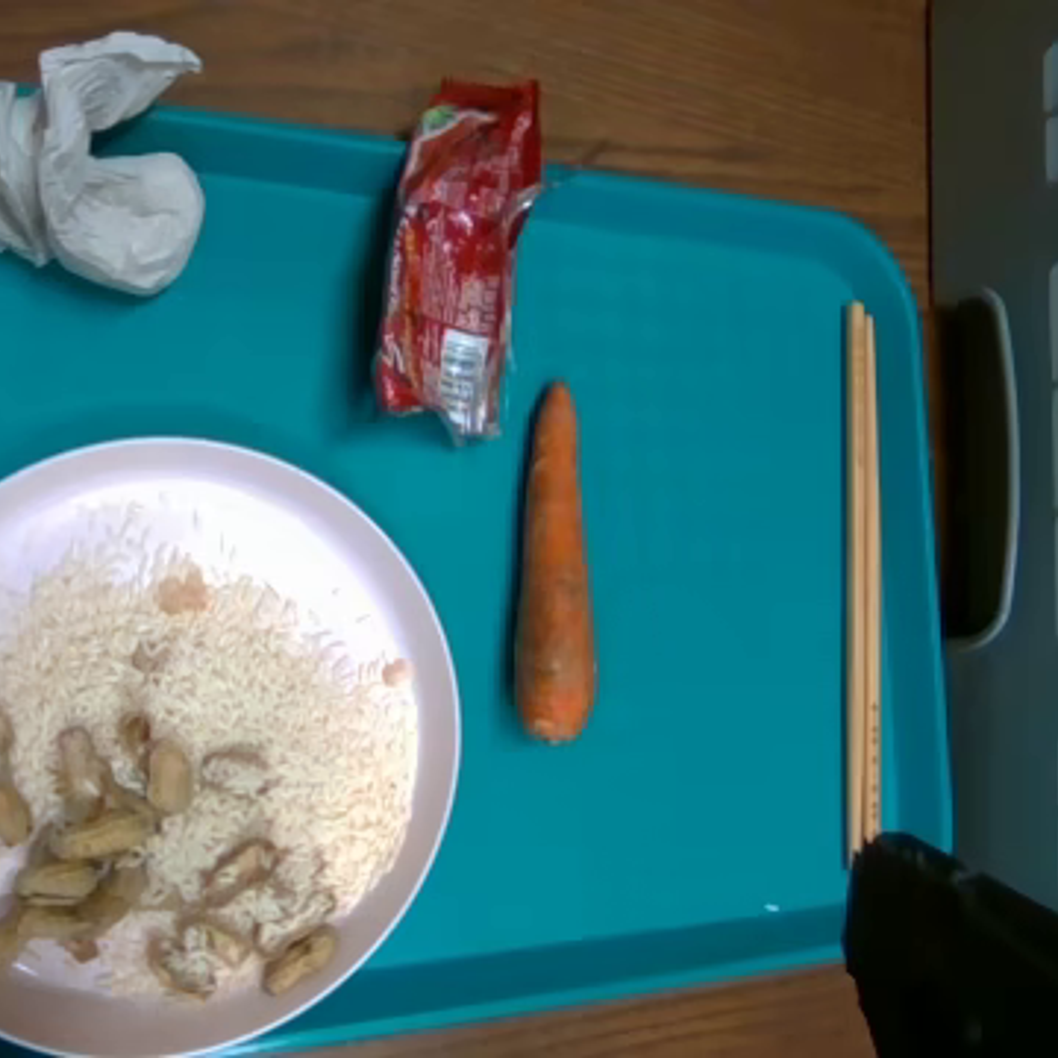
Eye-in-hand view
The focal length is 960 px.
1. The white plate is how far from the camera? Roughly is fine.
approx. 31 cm
2. What's the end-to-end length of the red crinkled snack wrapper? Roughly is fine.
approx. 12 cm
3. How far is the tray from where the picture was taken? Roughly is fine.
approx. 36 cm
4. How far off is the tray at (639,871) from the white plate at (233,501)? Roughly is fine.
approx. 21 cm
